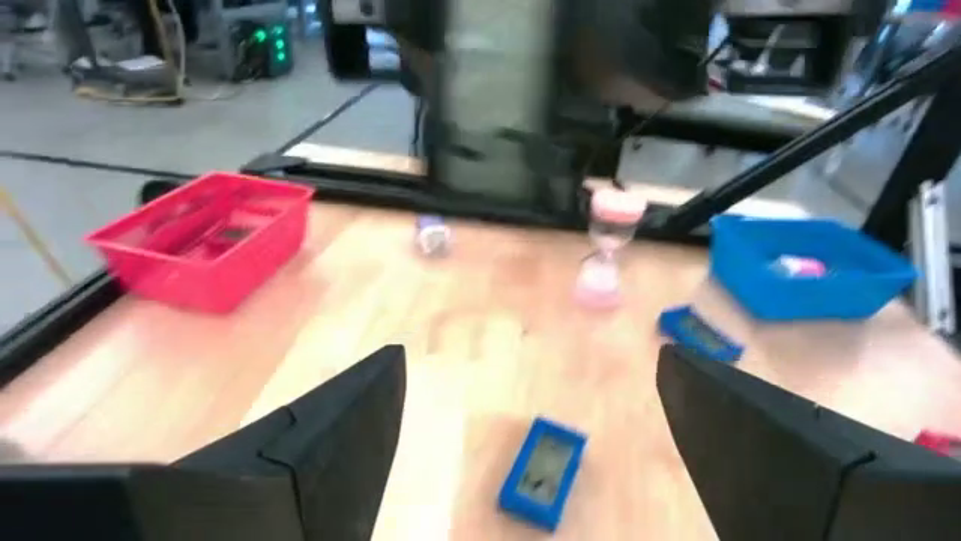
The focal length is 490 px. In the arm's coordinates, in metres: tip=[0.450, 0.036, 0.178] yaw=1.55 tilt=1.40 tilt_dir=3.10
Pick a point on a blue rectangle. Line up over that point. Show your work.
Blue rectangle: pixel (541, 469)
Spot straight below the gripper: below the picture
Error right in the picture ~ 0.034 m
Error up in the picture ~ 0.103 m
Picture right, in the arm's axes = (cos(yaw), sin(yaw)) = (cos(1.55), sin(1.55)) = (0.021, 1.000)
Picture up, in the arm's axes = (-sin(yaw), cos(yaw)) = (-1.000, 0.021)
Move = error right * picture right + error up * picture up = 0.034 * (0.021, 1.000) + 0.103 * (-1.000, 0.021) = (-0.102, 0.036) m
New position = tip + move = (0.450, 0.036) + (-0.102, 0.036) = (0.348, 0.072) m
Length of the move = sqrt((-0.102)**2 + 0.036**2) = 0.108 m
Lined up before moving (within 0.02 m)? 0.108 >= 0.02, so no
